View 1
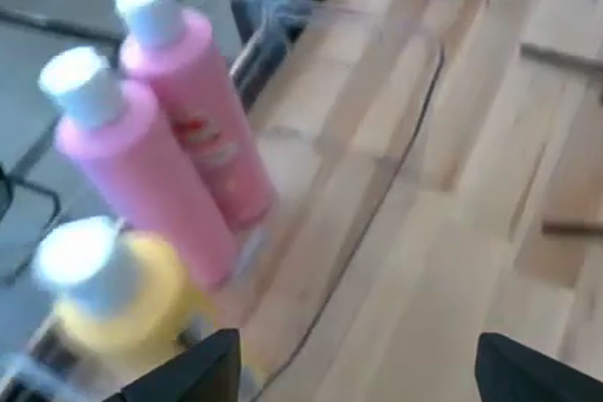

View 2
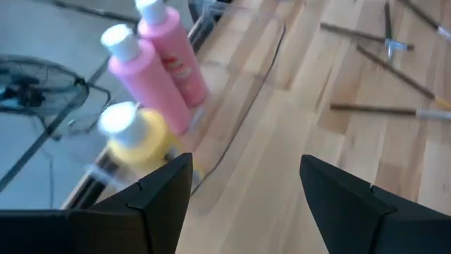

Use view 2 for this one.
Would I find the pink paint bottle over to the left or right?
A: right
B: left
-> B: left
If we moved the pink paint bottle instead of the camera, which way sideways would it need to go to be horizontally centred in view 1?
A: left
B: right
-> B: right
